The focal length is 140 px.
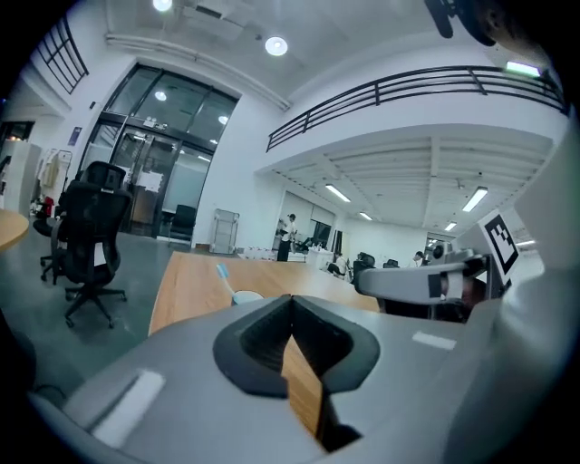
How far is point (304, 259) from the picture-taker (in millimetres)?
5648

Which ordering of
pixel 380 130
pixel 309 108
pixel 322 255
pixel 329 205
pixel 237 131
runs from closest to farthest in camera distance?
pixel 380 130
pixel 309 108
pixel 237 131
pixel 322 255
pixel 329 205

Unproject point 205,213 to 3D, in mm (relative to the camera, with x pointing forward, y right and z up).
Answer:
(3168, -2129, 388)

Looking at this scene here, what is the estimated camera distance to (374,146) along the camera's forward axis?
1.836 meters

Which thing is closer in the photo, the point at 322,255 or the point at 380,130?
the point at 380,130

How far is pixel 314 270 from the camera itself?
3.454 ft

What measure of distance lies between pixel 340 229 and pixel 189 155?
21.859 feet

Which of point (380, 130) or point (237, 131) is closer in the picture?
point (380, 130)

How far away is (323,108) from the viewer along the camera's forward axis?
2.403 meters

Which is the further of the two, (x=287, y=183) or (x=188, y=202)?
(x=287, y=183)

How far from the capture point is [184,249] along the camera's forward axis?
107.64 inches

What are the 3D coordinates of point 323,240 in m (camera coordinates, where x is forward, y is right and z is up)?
(6.250, 1.652, -0.563)

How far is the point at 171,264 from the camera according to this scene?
0.468 meters

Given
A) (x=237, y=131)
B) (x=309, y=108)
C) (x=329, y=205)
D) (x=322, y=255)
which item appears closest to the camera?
(x=309, y=108)

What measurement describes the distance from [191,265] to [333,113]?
3.240m

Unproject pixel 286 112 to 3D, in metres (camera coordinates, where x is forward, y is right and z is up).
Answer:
(3.672, -0.058, 3.786)

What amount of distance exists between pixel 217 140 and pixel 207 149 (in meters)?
0.408

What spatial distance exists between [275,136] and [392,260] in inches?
201.36

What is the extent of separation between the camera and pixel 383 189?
313.9cm

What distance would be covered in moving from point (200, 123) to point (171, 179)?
174.5 cm

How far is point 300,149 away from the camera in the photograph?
2318 millimetres

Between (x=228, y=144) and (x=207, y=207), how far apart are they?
1835 millimetres

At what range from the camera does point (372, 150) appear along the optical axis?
1969mm
